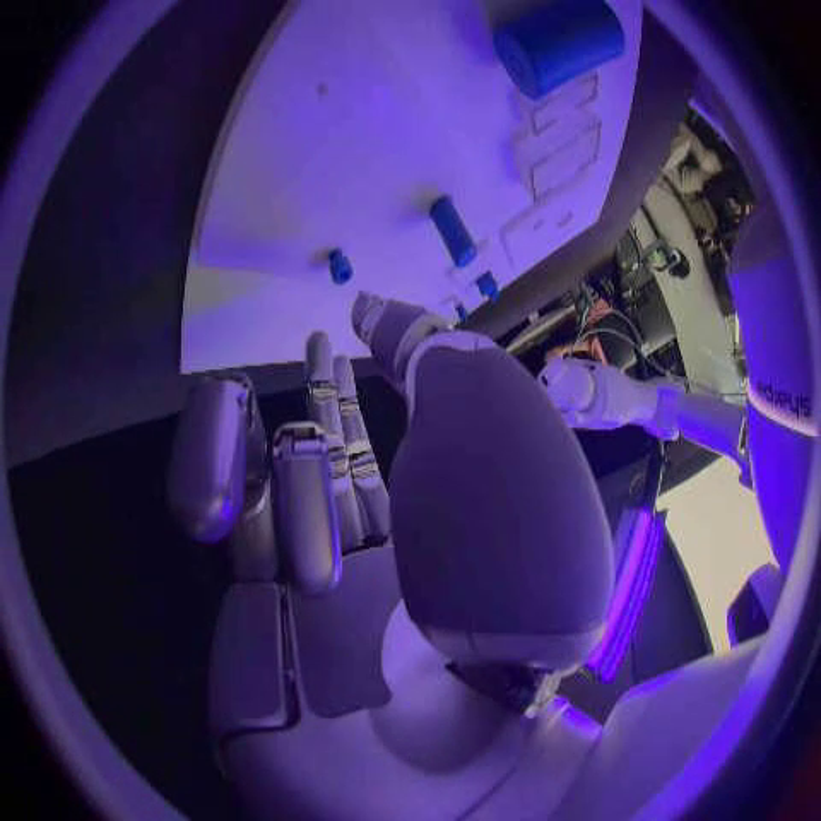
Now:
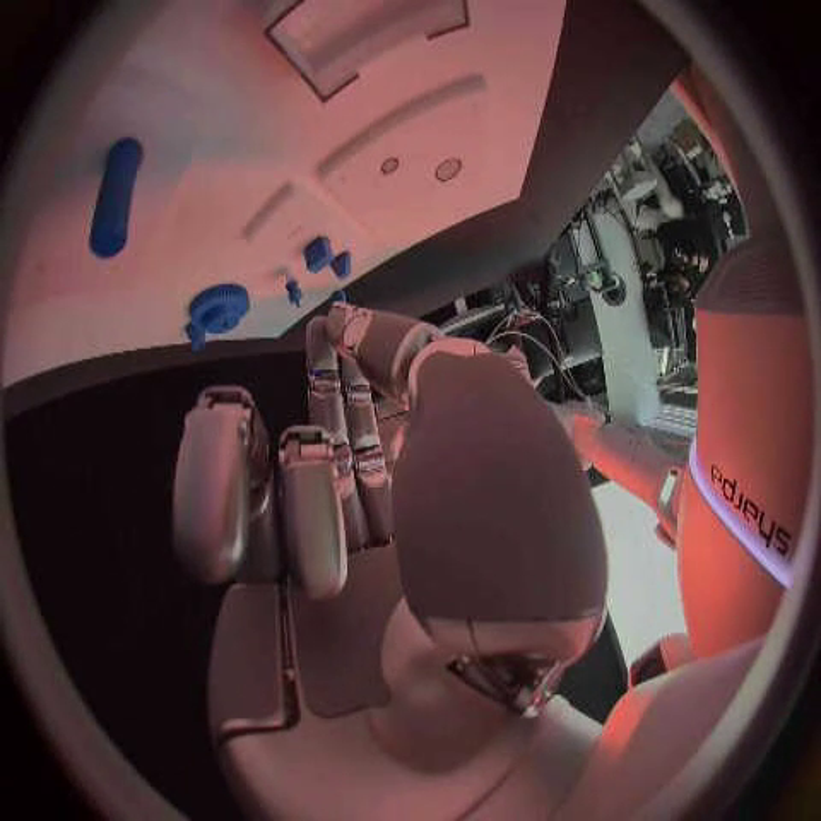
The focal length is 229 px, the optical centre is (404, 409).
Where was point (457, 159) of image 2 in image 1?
[568, 213]
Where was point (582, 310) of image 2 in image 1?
[650, 293]
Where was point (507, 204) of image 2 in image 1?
[589, 227]
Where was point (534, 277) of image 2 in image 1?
[605, 273]
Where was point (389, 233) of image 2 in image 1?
[520, 265]
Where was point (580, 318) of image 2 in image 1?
[650, 302]
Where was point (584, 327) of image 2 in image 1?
[654, 310]
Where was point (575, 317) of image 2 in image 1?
[644, 301]
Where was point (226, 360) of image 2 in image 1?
[371, 379]
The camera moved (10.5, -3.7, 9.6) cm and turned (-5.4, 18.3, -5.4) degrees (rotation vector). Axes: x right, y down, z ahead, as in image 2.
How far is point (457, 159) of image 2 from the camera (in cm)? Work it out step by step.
Match in image 1: (568, 213)
Lens distortion: too large to triangulate
Depth by eye ≈ 13.2 cm
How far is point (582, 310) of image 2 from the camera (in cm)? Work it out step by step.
Match in image 1: (650, 293)
Lens distortion: too large to triangulate
Depth by eye ≈ 118.9 cm
